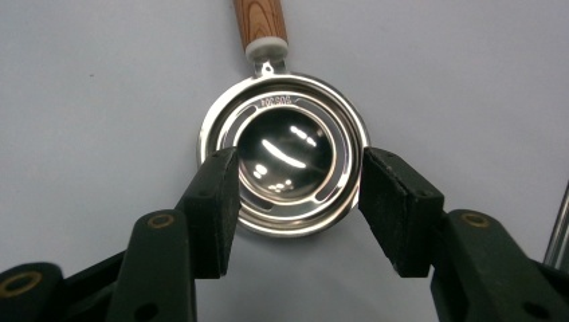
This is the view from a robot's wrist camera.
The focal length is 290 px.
Can you see a wooden handle? True or false? -> true
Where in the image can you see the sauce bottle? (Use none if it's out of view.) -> none
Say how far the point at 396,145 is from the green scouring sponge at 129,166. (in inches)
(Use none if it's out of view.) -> none
